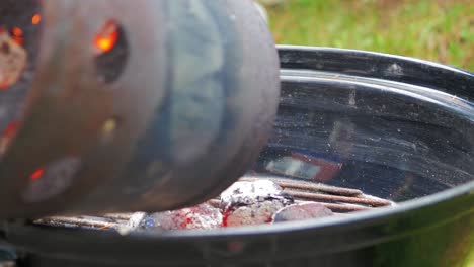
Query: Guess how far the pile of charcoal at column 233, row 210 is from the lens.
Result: Roughly 79 cm.
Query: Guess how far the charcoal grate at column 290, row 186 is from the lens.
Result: Roughly 89 cm.
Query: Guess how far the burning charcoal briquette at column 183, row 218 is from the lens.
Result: Roughly 77 cm.
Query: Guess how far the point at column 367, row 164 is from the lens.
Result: Roughly 90 cm.
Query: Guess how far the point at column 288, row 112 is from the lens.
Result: Roughly 92 cm.
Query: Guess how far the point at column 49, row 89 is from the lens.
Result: Roughly 59 cm.
